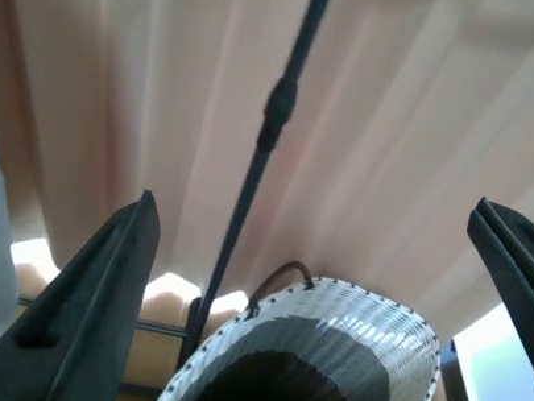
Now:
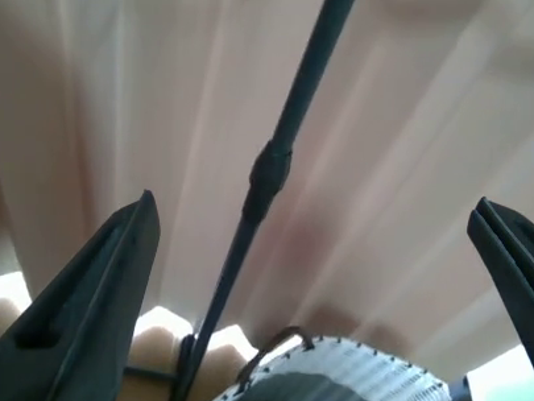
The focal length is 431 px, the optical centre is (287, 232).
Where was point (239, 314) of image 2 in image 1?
[242, 281]
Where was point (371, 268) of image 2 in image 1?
[364, 224]
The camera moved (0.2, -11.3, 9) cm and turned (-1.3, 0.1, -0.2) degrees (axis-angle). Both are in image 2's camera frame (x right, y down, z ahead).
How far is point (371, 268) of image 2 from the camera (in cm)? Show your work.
In image 1: (364, 224)
Lens distortion: small
Corrected for the turn = (364, 224) rotated by (1.3, -0.1, 0.2) degrees = (363, 214)
Disparity in y = 214 − 268 = -54 px
Pixels from centre = 214 − 232 = -18 px
Depth = (focal length × move down − pixels from centre × move ahead) / disparity = (431 × (-11.3) − (-18) × 9) / (-54) = (-4870.3 − (-162)) / (-54) = -4708.3 / (-54) = 87.2 cm
